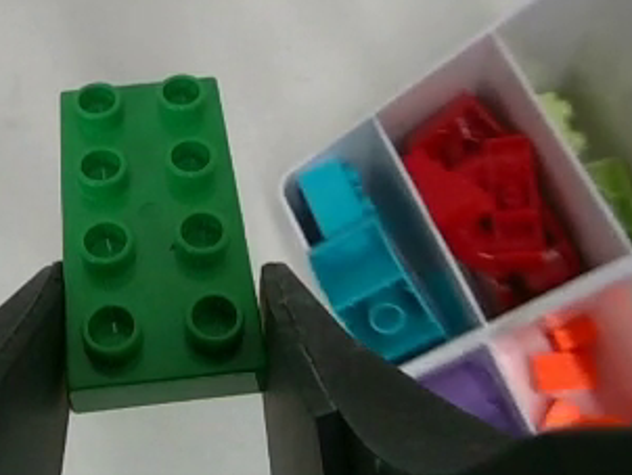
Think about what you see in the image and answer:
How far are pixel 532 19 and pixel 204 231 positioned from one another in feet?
0.689

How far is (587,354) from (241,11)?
0.821ft

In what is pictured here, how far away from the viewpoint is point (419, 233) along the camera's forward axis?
328mm

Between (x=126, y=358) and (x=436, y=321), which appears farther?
(x=436, y=321)

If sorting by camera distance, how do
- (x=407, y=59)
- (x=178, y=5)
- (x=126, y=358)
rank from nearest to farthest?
(x=126, y=358) → (x=407, y=59) → (x=178, y=5)

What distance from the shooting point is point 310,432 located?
0.272ft

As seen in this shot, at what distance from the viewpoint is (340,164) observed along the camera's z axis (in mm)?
350

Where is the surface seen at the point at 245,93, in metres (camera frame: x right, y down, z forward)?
(-0.038, -0.077, 0.438)

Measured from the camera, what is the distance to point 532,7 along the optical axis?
0.302m

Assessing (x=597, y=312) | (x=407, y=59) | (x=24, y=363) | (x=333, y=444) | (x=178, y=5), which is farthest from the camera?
(x=178, y=5)

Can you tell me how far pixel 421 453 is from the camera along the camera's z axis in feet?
0.234

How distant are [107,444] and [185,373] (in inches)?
11.95

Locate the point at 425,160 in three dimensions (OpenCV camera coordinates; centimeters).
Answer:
(4.1, -3.0, 32.3)

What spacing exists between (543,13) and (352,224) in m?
0.105

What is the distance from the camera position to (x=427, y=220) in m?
0.315

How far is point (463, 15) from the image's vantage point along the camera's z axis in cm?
42.9

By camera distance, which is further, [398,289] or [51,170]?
[51,170]

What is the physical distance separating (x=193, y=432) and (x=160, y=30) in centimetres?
21.9

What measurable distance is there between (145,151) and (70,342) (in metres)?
0.041

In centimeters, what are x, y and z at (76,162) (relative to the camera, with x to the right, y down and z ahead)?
(-4.4, -1.4, 14.8)

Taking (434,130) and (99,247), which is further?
(434,130)

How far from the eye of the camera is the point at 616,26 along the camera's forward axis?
31.8cm

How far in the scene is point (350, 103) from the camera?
42.8cm
